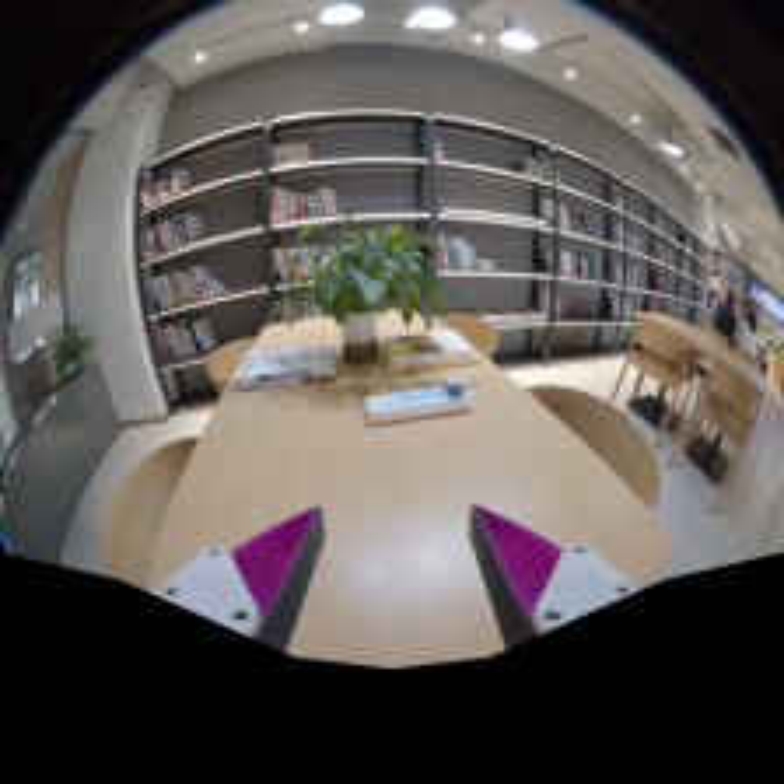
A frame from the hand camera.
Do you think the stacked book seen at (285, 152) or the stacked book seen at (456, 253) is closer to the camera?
The stacked book seen at (285, 152) is the nearer one.
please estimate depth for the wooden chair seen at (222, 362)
Depth: 98.0 centimeters.
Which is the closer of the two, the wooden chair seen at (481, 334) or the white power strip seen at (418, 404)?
Closer: the white power strip
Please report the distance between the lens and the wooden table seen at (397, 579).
The wooden table seen at (397, 579) sits about 27.8 centimeters away.
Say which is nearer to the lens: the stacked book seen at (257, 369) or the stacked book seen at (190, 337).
The stacked book seen at (257, 369) is closer to the camera.
